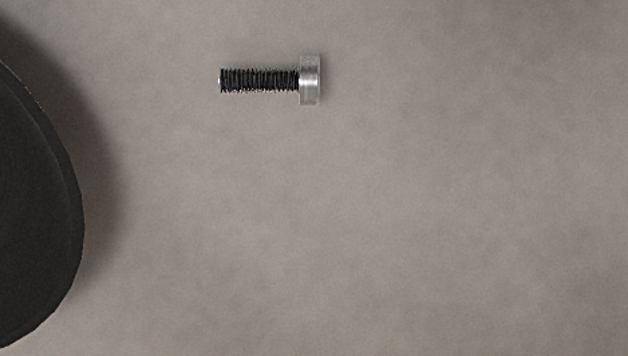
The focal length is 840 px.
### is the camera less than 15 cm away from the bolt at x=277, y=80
no

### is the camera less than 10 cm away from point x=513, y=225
no

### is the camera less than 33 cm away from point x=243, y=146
yes

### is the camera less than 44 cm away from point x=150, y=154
yes

